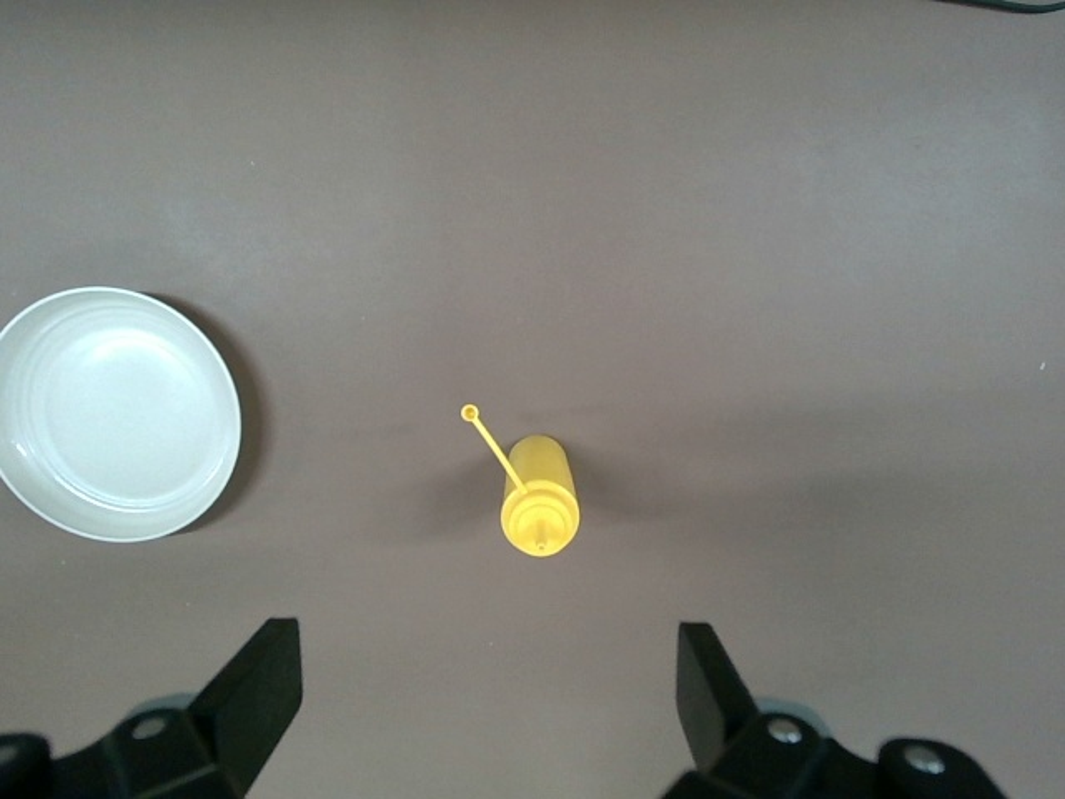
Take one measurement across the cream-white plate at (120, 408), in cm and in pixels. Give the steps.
Physical span ~ 19.8 cm
Opposite edges: (120, 290), (120, 541)
Apparent span = 541 - 290 = 251 px
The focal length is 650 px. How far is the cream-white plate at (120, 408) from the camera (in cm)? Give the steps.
Depth = focal length * physical span / apparent span = 650 * 19.8 / 251 = 51.3 cm
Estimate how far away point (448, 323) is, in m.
0.507
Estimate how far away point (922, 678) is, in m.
0.558
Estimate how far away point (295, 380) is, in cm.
51.2
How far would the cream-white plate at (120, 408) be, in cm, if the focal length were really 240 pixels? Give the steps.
Depth = focal length * physical span / apparent span = 240 * 19.8 / 251 = 18.9 cm
